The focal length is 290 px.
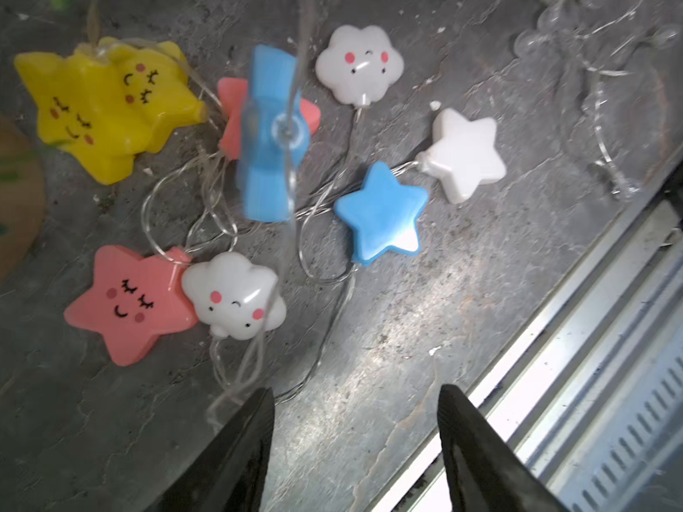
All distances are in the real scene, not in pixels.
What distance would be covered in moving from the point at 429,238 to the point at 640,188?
0.619 ft

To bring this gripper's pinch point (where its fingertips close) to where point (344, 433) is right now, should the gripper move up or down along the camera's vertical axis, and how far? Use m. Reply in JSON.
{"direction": "down", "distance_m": 0.054}

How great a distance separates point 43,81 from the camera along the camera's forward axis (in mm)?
140

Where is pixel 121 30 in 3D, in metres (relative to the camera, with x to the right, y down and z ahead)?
(-0.132, -0.127, 0.174)

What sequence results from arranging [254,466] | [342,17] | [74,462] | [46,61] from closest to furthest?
[254,466] → [46,61] → [74,462] → [342,17]

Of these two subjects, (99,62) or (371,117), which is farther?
(371,117)

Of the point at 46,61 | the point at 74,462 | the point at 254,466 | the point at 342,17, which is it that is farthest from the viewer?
the point at 342,17

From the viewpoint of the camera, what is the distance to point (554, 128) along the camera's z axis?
210mm

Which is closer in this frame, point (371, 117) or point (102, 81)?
point (102, 81)

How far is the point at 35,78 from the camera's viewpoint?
5.53 inches

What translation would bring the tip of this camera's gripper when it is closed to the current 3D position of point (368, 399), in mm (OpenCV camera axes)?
(12, 36, 84)

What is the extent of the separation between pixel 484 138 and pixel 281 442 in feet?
0.717

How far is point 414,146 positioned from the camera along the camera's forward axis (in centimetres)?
19.5

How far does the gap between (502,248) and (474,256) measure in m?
0.023

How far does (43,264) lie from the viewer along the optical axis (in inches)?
6.43

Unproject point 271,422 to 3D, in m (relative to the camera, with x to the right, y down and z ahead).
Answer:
(-0.022, 0.049, 0.093)

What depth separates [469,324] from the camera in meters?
0.193

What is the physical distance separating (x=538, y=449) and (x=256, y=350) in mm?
200

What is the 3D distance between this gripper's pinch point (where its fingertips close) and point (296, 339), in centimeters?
8.6

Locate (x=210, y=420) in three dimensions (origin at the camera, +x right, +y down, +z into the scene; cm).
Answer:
(-7.3, 8.6, 16.9)

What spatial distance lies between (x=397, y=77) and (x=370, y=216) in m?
0.095

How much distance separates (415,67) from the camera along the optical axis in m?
0.198

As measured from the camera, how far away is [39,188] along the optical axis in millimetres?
164

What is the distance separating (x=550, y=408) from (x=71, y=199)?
326 mm

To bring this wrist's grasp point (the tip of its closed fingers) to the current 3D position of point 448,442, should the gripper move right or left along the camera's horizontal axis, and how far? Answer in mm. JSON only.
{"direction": "right", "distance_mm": 26}

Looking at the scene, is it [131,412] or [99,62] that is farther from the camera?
[131,412]

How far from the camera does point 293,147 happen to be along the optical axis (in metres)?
0.132
